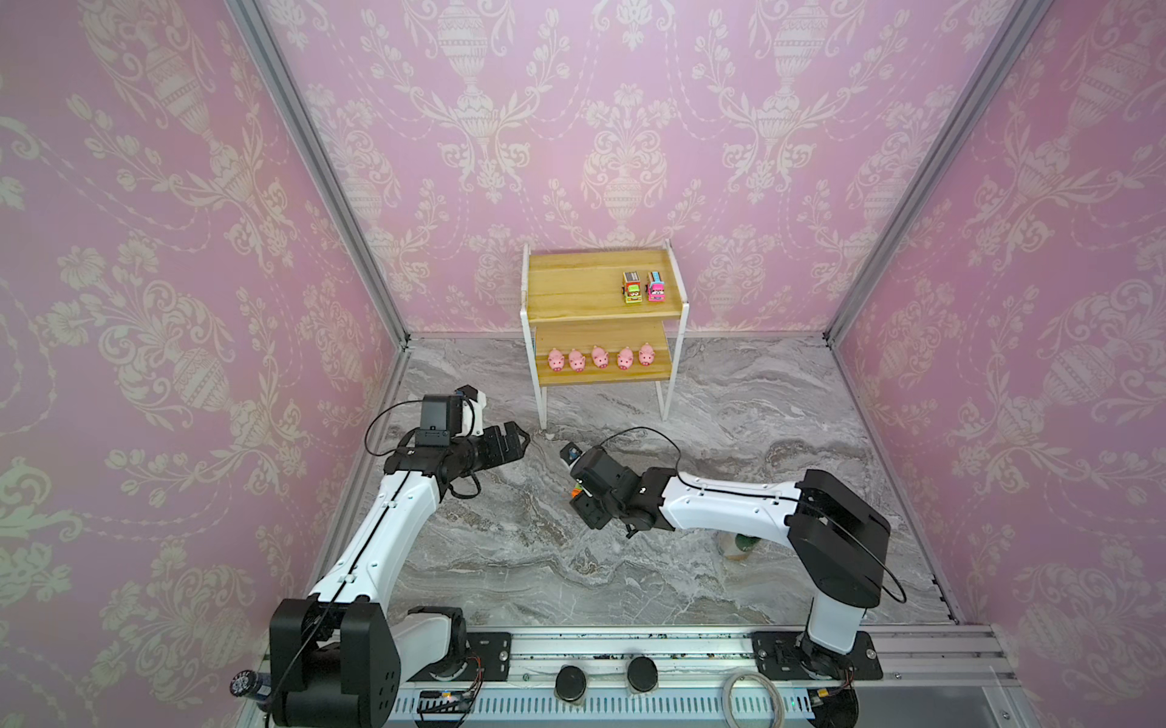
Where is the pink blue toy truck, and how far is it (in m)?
(655, 289), 0.810 m
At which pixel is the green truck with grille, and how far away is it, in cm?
(631, 287), 81.0 cm
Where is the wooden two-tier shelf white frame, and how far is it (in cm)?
(599, 314), 81.2 cm
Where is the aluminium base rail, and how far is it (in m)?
(444, 657), 0.641 m
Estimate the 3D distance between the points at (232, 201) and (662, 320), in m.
0.713
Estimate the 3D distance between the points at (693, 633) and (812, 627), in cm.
22.5
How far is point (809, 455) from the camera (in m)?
1.003
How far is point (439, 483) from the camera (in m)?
0.594
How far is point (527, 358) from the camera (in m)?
0.860
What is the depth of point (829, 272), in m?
1.123
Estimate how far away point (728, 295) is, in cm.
117.7
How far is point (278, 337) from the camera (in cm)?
79.6
